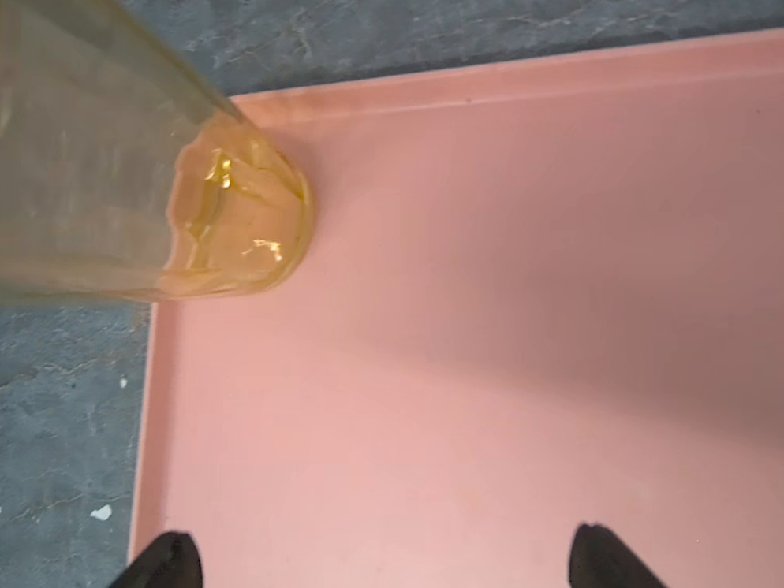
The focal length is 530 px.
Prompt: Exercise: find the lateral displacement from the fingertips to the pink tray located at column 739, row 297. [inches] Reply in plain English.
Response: The side offset from the fingertips to the pink tray located at column 739, row 297 works out to 4.5 in right.

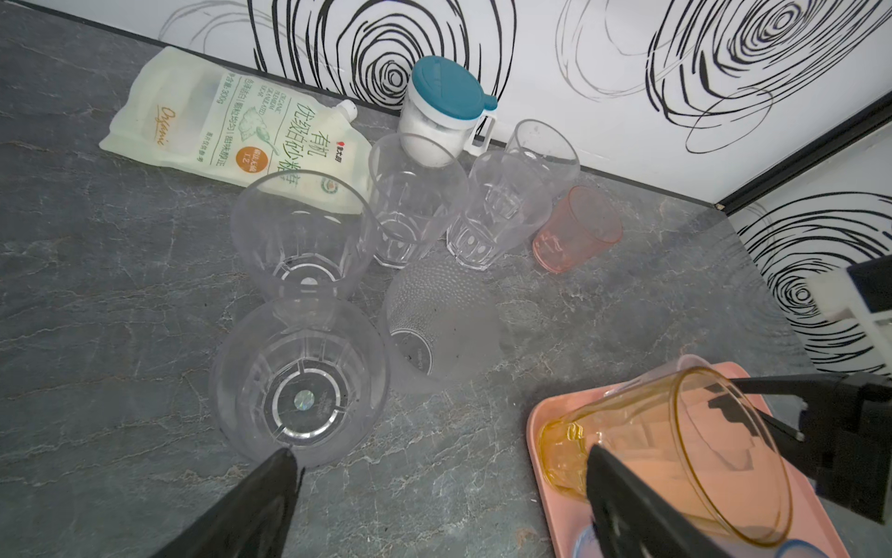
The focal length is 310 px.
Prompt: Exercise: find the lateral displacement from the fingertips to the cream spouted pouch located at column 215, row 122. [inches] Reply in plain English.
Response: The side offset from the fingertips to the cream spouted pouch located at column 215, row 122 works out to 8.1 in left.

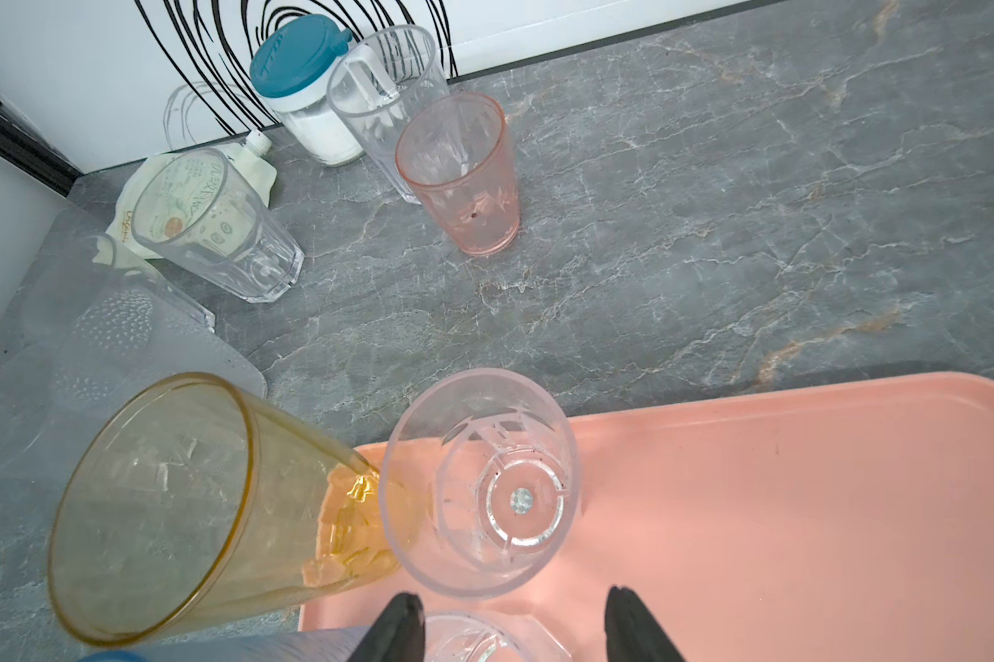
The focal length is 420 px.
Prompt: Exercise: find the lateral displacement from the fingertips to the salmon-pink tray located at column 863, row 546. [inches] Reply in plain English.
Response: The side offset from the fingertips to the salmon-pink tray located at column 863, row 546 works out to 6.6 in right.

